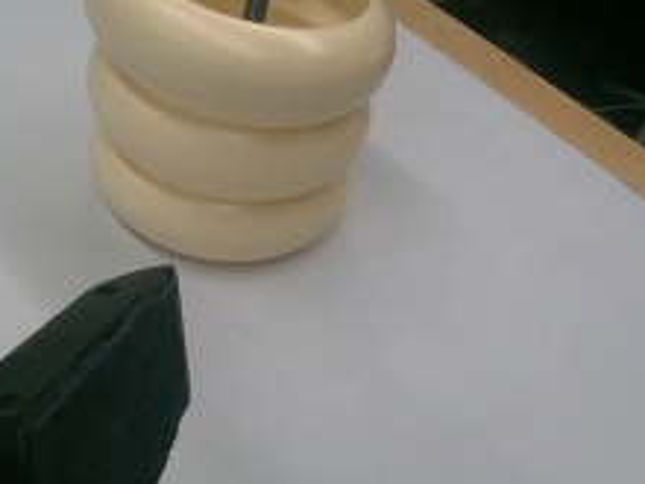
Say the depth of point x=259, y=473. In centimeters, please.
Around 20.2 cm.

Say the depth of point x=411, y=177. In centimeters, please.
Around 32.6 cm.

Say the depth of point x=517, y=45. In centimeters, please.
Around 206.8 cm.

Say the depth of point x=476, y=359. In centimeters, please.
Around 25.2 cm.

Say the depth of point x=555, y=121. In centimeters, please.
Around 44.7 cm.

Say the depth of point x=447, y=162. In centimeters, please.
Around 34.2 cm.

